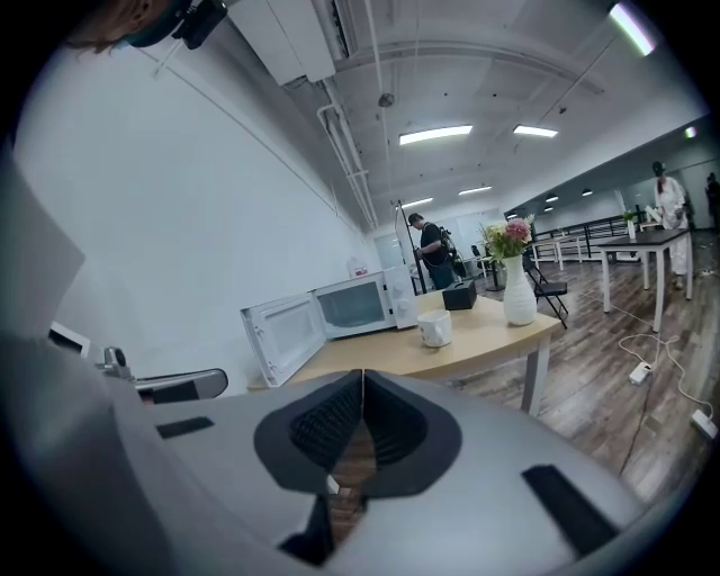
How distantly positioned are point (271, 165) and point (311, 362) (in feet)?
4.607

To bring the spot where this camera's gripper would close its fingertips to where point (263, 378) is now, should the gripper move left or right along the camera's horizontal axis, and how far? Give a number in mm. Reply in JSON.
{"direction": "left", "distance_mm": 361}

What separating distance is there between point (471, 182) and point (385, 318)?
616.8cm

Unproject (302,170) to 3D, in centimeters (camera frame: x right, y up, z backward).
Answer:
(-67.2, 131.6, -162.6)

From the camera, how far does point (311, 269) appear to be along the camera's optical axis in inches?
54.32

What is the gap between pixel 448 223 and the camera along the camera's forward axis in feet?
15.393

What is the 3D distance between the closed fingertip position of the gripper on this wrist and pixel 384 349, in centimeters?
49.0

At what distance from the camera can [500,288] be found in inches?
124.25

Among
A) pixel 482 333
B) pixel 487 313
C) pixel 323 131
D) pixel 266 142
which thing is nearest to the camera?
pixel 482 333

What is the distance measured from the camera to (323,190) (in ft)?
7.548

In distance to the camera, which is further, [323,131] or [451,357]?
[323,131]

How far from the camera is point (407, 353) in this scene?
486mm

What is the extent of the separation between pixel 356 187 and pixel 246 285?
3211 mm

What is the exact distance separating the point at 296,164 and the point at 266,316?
1.782 metres

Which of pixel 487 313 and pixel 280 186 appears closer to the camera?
pixel 487 313

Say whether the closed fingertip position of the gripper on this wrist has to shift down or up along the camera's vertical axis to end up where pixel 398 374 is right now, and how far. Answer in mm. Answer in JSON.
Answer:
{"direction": "down", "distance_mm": 164}

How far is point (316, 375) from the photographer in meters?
0.491

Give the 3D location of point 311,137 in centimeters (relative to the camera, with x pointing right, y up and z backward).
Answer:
(-80.9, 238.4, -212.0)

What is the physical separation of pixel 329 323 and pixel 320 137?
3.112 metres

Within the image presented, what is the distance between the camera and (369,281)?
0.711 metres

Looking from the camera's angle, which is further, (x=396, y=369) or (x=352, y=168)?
(x=352, y=168)

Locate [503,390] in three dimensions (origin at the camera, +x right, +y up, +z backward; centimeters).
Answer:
(102.1, -74.7, -90.1)

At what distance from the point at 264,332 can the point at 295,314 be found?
7.13 inches

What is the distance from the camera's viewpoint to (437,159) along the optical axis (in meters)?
3.645

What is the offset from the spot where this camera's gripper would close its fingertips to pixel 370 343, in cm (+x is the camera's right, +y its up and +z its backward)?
(4.1, -16.6, -53.7)

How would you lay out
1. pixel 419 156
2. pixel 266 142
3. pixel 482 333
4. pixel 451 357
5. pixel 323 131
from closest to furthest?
pixel 451 357
pixel 482 333
pixel 266 142
pixel 323 131
pixel 419 156

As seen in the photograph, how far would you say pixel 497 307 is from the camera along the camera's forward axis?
59.3 centimetres
